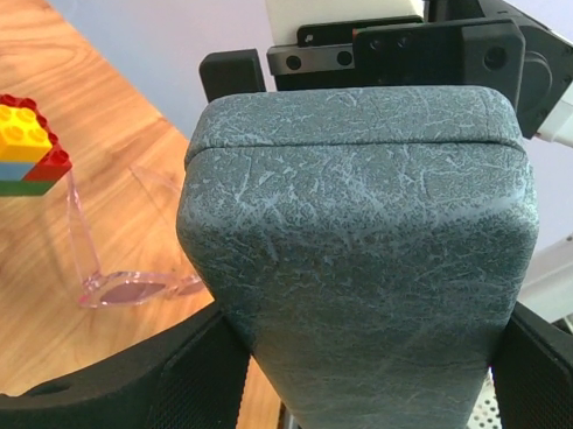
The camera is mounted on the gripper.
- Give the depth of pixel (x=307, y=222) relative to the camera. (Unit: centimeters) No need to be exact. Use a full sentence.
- The distance between the lens and pixel (x=307, y=222) is 9cm.
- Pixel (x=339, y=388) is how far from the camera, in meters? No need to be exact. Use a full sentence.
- Seen from the camera, pixel (x=339, y=388) lies at a depth of 0.15m.
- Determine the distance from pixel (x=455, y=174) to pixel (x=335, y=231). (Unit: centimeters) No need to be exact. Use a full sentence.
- The Euclidean distance from pixel (x=455, y=174) to pixel (x=335, y=231) measures 2cm.
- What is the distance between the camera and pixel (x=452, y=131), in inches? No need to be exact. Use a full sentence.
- Looking through the camera, pixel (x=452, y=131) is about 3in away.
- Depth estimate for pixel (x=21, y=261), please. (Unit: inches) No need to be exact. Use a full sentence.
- Pixel (x=21, y=261) sits 15in from the camera.
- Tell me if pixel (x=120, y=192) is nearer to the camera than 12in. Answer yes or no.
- No
